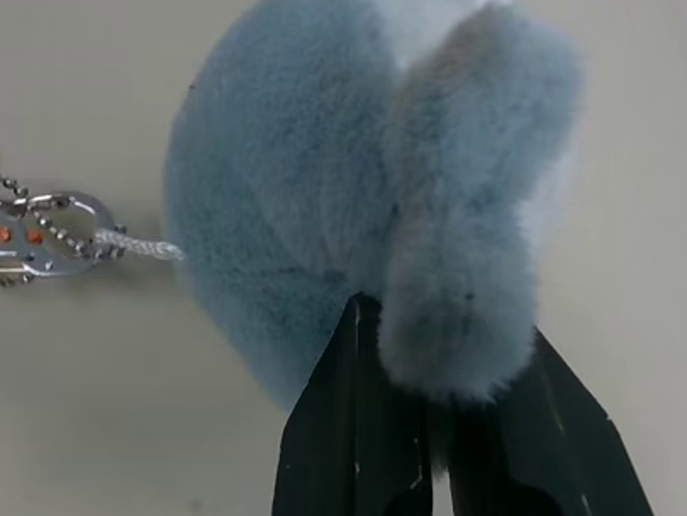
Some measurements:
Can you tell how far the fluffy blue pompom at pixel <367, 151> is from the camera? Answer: 8.1 cm
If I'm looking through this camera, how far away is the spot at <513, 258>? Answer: 6.5 cm
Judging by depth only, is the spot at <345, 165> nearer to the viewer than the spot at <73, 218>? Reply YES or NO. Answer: YES
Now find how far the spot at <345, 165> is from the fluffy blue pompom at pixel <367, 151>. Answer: 0.4 cm
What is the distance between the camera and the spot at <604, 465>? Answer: 6.5 cm
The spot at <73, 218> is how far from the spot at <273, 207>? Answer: 5.7 cm
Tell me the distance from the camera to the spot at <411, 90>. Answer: 6.9 cm
